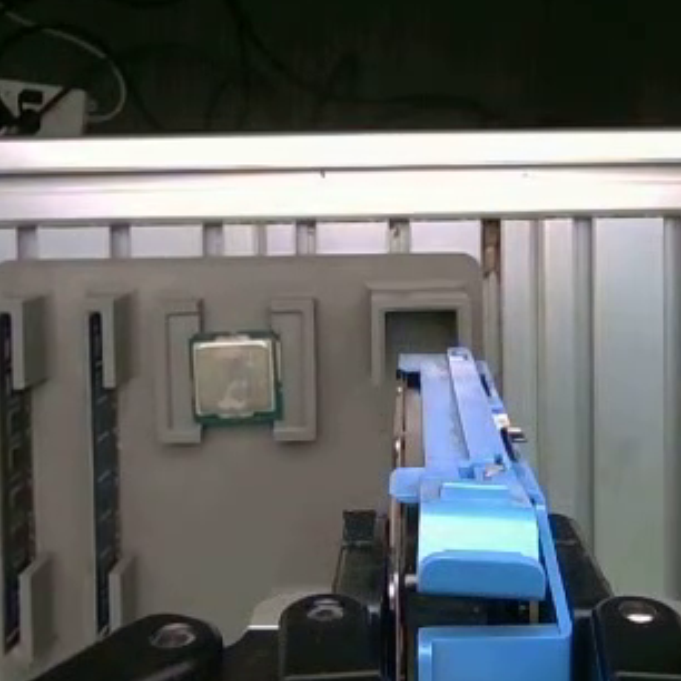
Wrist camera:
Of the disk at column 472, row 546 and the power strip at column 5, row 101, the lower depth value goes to the disk.
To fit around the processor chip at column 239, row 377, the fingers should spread 4 cm.
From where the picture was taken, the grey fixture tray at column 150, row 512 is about 37 cm away.
